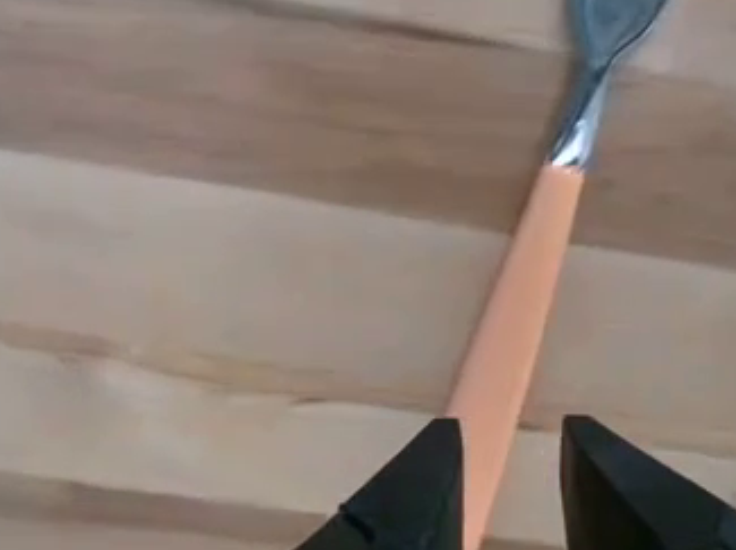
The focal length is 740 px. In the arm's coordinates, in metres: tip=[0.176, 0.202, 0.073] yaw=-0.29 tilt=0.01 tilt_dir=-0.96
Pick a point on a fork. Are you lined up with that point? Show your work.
Fork: pixel (528, 272)
Where the gripper would land: (488, 269)
Offset right in the picture ≈ 0.010 m
Offset up in the picture ≈ 0.000 m
Picture right, in the arm's axes = (cos(yaw), sin(yaw)) = (cos(-0.29), sin(-0.29)) = (0.958, -0.286)
Picture up, in the arm's axes = (-sin(yaw), cos(yaw)) = (0.286, 0.958)
Move = offset right × picture right + offset up × picture up = 0.010 × (0.958, -0.286) + 0.000 × (0.286, 0.958) = (0.010, -0.003) m
Goal = tip + move = (0.176, 0.202) + (0.010, -0.003) = (0.186, 0.199) m
Distance to move = √(0.010² + (-0.003)²) = 0.010 m
Lined up (within 0.02 m)? 0.010 < 0.02, so yes
